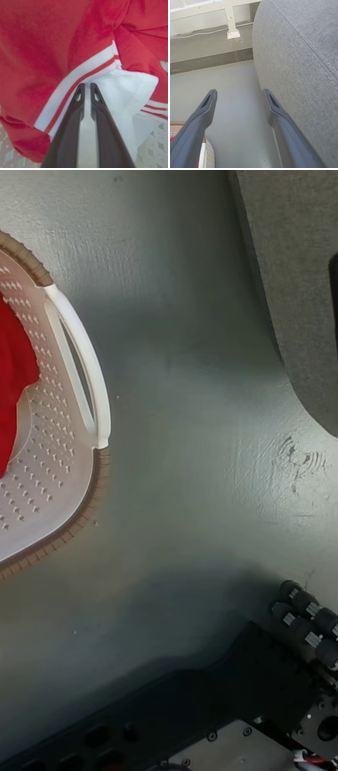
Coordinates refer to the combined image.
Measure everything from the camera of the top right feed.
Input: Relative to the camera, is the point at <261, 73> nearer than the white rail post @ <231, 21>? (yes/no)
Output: yes
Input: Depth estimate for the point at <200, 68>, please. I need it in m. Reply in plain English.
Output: Along the camera's viewing axis, the point at <200, 68> is 0.578 m out.
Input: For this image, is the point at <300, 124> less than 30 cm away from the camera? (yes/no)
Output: yes
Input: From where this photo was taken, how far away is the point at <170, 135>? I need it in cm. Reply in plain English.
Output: Measured from the camera, the point at <170, 135> is 29.9 cm away.
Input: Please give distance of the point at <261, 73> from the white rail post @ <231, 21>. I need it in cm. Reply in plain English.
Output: The segment joining the point at <261, 73> and the white rail post @ <231, 21> has a length of 42.5 cm.
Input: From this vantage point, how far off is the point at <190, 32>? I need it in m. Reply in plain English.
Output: In this image, the depth of the point at <190, 32> is roughly 0.754 m.
